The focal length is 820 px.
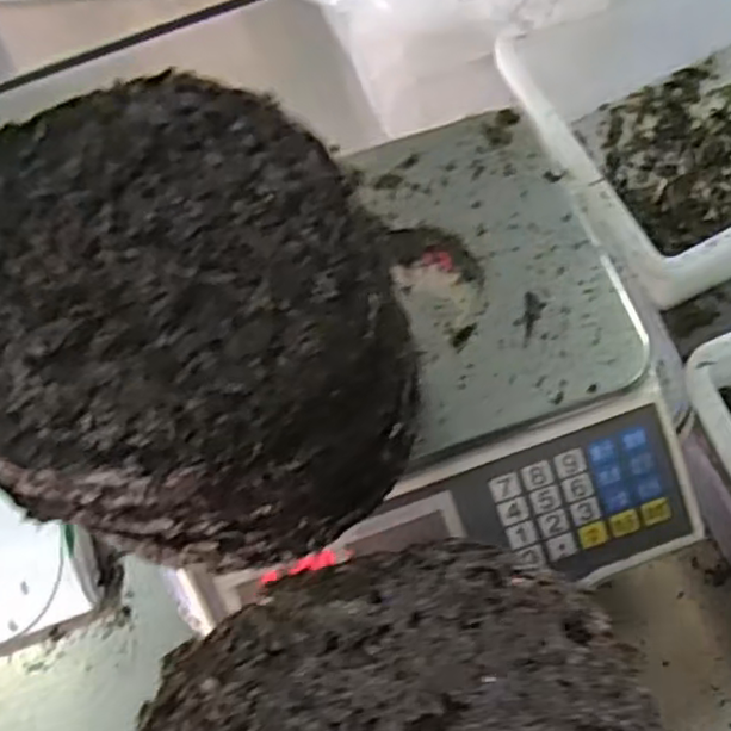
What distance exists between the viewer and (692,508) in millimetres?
508

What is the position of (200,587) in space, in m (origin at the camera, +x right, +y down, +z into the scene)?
(-0.099, 0.140, 0.520)

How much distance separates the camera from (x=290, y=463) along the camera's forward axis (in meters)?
0.367

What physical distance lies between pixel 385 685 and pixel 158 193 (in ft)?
0.803

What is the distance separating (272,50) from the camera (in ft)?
3.632

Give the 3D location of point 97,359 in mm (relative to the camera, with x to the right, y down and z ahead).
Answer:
(-108, 2, 377)

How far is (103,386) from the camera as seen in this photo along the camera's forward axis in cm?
36.8

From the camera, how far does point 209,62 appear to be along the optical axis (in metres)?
1.099

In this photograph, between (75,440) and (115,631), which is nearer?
(75,440)

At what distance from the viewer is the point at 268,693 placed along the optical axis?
31.3 cm

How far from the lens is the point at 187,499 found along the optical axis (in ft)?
1.181

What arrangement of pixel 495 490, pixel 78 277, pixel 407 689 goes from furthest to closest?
pixel 495 490 → pixel 78 277 → pixel 407 689

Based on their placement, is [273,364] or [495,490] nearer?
[273,364]

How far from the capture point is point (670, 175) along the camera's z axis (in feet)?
2.496

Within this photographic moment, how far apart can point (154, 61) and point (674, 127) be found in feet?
2.017

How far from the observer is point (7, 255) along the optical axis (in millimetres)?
414

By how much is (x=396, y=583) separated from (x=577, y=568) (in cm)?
23.0

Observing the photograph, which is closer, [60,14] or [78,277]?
[78,277]

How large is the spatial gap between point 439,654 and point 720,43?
74.4cm

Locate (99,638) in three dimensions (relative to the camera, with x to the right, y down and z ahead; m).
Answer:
(-0.236, 0.252, 0.771)

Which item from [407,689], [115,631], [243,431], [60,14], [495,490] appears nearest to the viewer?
[407,689]

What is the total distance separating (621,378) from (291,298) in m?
0.226

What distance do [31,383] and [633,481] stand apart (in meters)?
0.337
